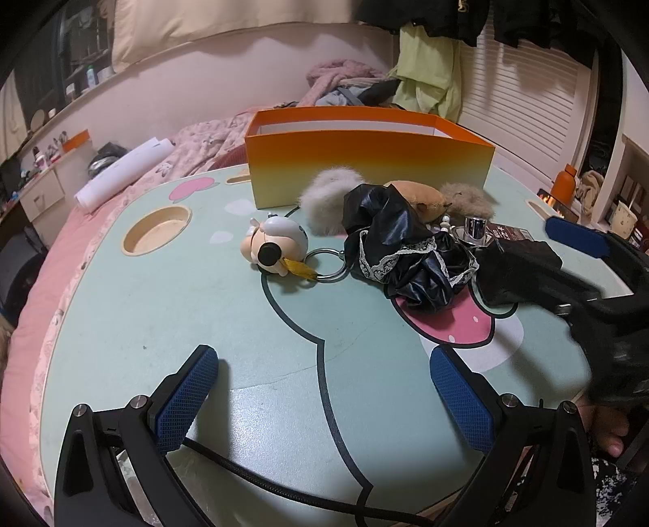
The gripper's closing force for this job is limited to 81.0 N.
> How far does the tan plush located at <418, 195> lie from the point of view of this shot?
16.2cm
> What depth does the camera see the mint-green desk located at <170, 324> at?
12.4cm
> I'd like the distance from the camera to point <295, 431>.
9.0cm
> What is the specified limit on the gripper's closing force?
The limit is 81.0 N.
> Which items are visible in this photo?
Visible items include a pale green table, an orange-and-yellow box, a figurine keychain, a dark scrunchie, fluffy items, an orange bottle, a bed, hanging clothes and black grippers with blue pads.
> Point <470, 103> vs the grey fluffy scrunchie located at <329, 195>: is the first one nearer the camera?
no
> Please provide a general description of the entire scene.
The photo shows a bedroom in which a pale green table with a cartoon print holds a keychain with a figurine, a dark shiny scrunchie, fluffy items and an open orange-and-yellow box. Black gripper jaws with blue textured pads extend into the view from the bottom and right edges. A bed with pink bedding and hanging clothes are visible in the background.
